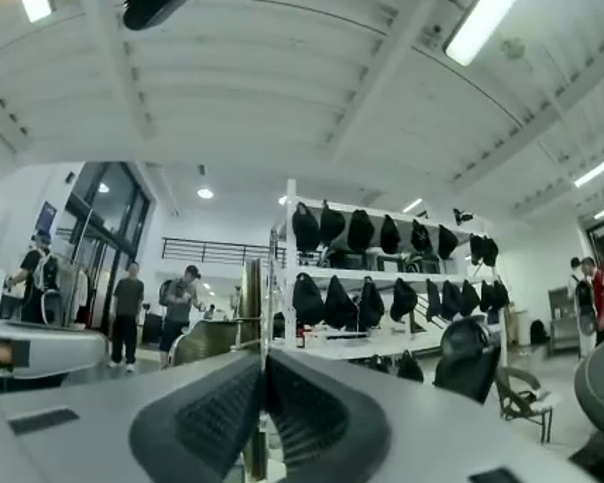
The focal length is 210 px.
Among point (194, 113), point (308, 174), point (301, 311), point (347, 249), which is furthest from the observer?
point (308, 174)

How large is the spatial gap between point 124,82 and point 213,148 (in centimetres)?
106.1

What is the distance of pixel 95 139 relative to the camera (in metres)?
1.595

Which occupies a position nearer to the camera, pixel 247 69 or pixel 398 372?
pixel 398 372

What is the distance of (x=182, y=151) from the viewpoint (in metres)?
1.862

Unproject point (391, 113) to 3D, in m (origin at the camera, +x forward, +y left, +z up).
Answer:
(1.892, -0.915, 1.238)

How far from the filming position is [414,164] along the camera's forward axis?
2598 mm

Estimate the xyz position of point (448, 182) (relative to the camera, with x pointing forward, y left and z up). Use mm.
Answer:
(2948, -2228, 863)

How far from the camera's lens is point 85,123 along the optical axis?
1459 mm

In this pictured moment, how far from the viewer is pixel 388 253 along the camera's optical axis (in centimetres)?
137.0

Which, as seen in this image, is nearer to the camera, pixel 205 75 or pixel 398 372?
pixel 398 372

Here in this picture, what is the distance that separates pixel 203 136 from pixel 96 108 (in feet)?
4.041

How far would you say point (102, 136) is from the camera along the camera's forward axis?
1.618 m

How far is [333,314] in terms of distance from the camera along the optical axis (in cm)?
105.3

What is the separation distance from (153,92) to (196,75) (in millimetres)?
480

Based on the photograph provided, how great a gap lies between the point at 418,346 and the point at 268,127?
225.7cm

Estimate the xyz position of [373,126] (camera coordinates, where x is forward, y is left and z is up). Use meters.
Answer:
(2.050, -0.765, 1.176)

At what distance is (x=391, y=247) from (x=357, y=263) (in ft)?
0.825

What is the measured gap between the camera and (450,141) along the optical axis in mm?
2195

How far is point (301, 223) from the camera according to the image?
1181mm

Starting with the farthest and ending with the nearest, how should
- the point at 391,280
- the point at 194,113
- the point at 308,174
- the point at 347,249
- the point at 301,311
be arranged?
the point at 308,174 > the point at 194,113 > the point at 347,249 > the point at 391,280 > the point at 301,311

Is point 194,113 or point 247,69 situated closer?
point 247,69

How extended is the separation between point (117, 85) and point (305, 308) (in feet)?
7.057
